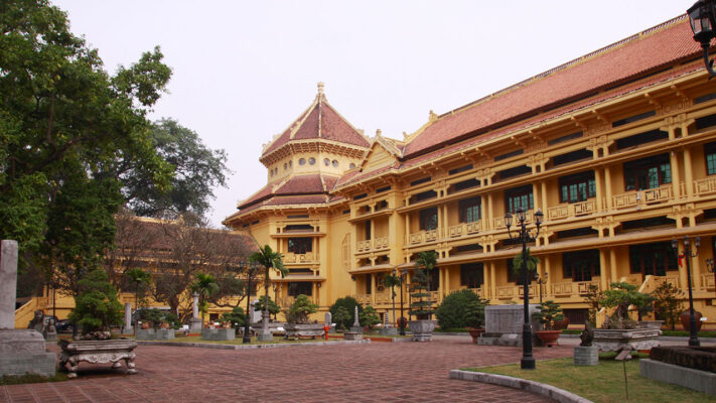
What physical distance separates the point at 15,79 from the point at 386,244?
26.6 metres

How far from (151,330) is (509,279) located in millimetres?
19728

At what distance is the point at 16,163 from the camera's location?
17.0 m

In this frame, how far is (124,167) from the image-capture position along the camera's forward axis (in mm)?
32188

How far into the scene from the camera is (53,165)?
679 inches

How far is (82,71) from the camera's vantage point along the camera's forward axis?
53.8 ft

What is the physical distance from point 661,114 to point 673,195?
12.0 ft

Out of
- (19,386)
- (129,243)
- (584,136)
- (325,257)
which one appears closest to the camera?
(19,386)

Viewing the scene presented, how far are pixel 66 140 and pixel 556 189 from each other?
76.0 ft

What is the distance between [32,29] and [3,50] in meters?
2.29

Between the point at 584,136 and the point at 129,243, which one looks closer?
the point at 584,136

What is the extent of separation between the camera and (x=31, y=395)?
9.98m

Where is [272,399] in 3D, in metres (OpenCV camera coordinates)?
(-1.38, 3.20, 9.11)

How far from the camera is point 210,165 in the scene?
57156mm

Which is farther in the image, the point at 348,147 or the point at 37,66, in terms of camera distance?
the point at 348,147

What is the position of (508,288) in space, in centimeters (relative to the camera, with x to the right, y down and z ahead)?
(820, 476, 3077)

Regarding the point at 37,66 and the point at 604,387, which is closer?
the point at 604,387

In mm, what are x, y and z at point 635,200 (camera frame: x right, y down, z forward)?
(12549, -23, 25422)

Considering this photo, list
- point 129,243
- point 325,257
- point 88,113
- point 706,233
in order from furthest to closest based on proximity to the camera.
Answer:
point 325,257, point 129,243, point 706,233, point 88,113

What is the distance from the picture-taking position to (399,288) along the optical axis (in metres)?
37.8

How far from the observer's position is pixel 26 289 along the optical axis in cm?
4241

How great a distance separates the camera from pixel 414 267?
3416cm

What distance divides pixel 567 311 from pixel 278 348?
14.6 meters
